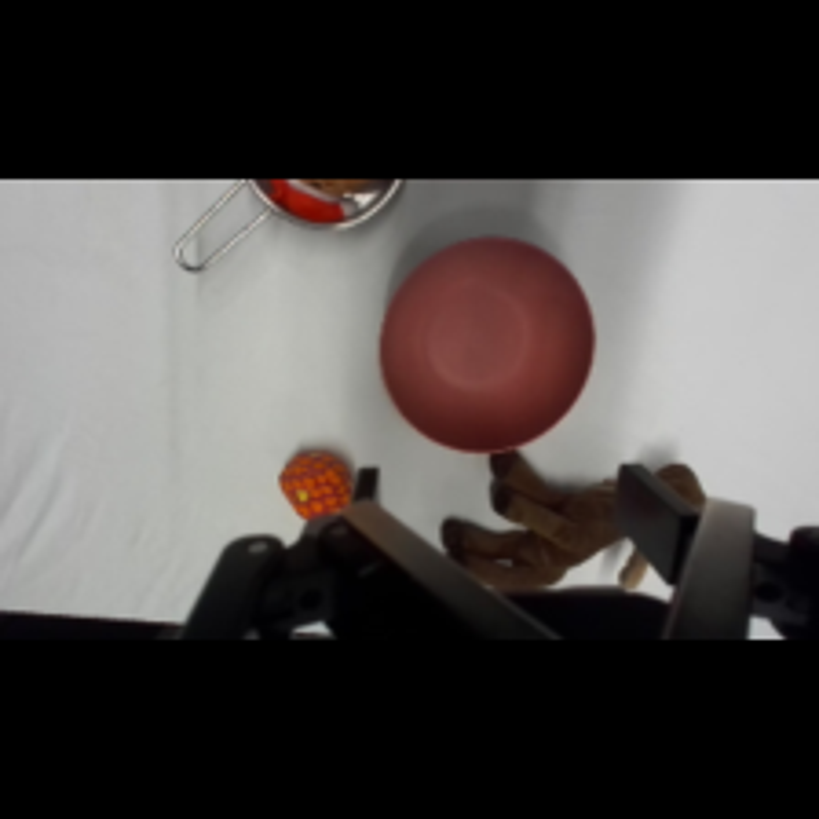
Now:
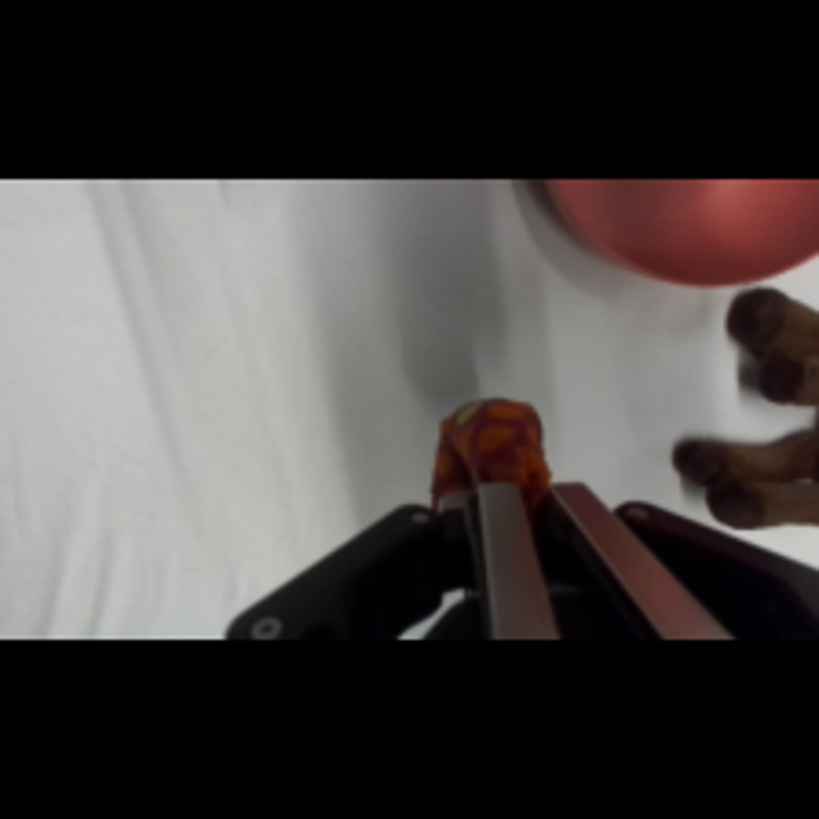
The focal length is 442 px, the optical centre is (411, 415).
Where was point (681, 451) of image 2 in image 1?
[446, 523]
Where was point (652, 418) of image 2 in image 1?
[434, 500]
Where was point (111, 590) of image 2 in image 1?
[50, 514]
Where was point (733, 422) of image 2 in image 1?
[480, 515]
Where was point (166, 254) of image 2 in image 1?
[151, 316]
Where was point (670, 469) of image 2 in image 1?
[437, 532]
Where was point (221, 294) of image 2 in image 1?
[181, 350]
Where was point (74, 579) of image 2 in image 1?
[26, 500]
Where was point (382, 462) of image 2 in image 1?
[259, 481]
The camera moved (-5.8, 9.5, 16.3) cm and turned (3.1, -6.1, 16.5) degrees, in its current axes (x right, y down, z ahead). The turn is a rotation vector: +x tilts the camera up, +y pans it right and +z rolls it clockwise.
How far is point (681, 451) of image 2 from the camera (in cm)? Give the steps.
Match in image 1: (446, 523)
Lens distortion: small
Corrected for the turn = (446, 523) rotated by (-3.1, 6.1, -16.5) degrees = (528, 529)
Shift in x = 528 - 681 = -153 px
Pixels from centre = 528 - 411 = 117 px
Depth = (focal length * move right - pixels from centre * move ahead) / shift = (442 * (-5.8) - 117 * 16.3) / (-153) = (-2563.6 - 1907.1) / (-153) = -4470.7 / (-153) = 29.2 cm
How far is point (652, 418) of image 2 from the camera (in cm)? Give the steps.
Match in image 1: (434, 500)
Lens distortion: small
Corrected for the turn = (434, 500) rotated by (-3.1, 6.1, -16.5) degrees = (509, 509)
Shift in x = 509 - 652 = -143 px
Pixels from centre = 509 - 411 = 98 px
Depth = (focal length * move right - pixels from centre * move ahead) / shift = (442 * (-5.8) - 98 * 16.3) / (-143) = (-2563.6 - 1597.4) / (-143) = -4161 / (-143) = 29.1 cm
